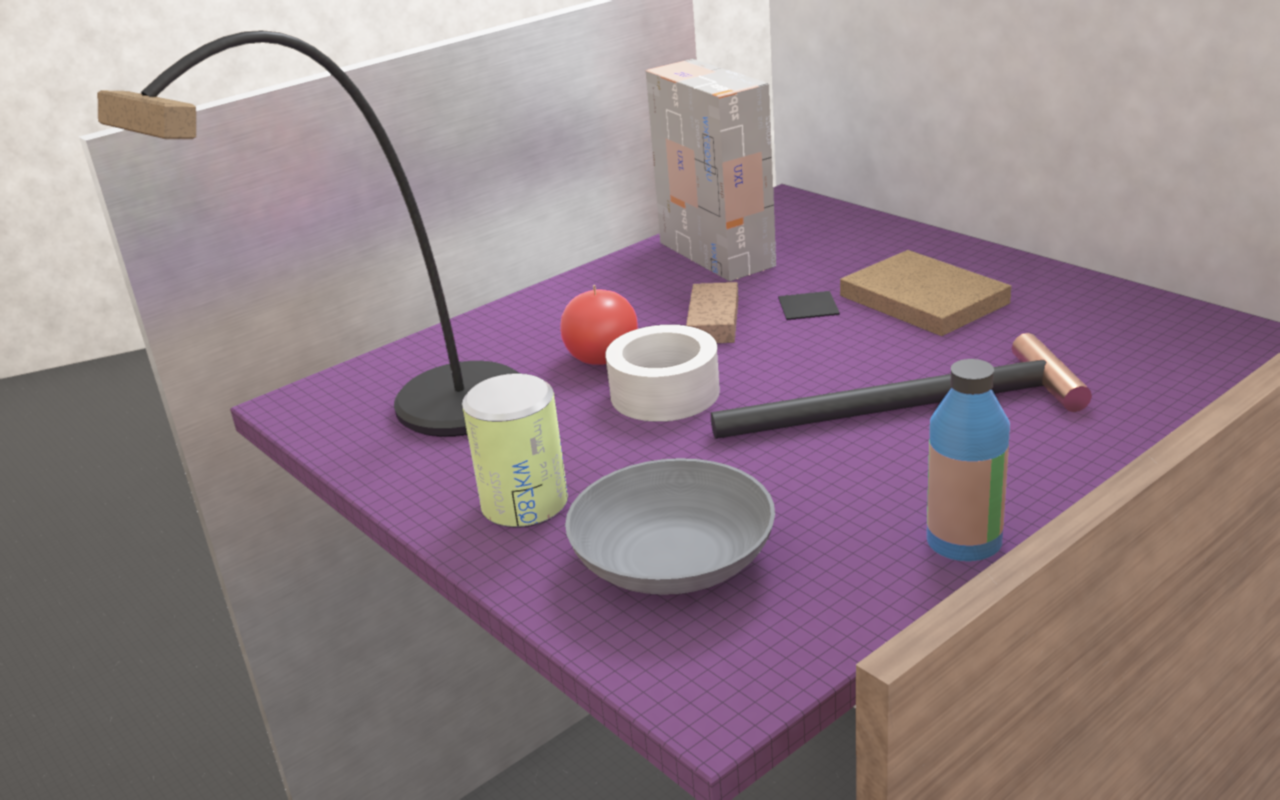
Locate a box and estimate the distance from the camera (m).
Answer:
(713, 166), 1.384 m

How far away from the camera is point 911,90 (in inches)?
58.02

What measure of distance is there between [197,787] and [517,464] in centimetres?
131.6

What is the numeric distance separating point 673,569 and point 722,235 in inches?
21.85

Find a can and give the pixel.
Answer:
(516, 450)

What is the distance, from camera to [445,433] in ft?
3.850

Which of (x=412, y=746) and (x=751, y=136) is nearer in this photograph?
(x=751, y=136)

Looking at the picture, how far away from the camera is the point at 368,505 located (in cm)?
109.0

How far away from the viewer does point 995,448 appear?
0.902m

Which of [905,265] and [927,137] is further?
[927,137]

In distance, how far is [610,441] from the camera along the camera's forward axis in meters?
1.148

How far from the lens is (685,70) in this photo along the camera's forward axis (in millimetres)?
1432

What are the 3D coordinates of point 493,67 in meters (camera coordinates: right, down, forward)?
(-0.182, -0.414, 1.554)

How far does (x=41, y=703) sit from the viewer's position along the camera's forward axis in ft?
7.314

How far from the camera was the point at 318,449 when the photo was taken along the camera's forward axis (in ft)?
3.879

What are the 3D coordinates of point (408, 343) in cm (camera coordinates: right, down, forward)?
(-25.4, -6.2, 136.7)

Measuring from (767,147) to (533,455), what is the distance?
0.551 metres

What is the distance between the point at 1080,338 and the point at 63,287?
9.609 ft

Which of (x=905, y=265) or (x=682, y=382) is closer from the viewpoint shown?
(x=682, y=382)
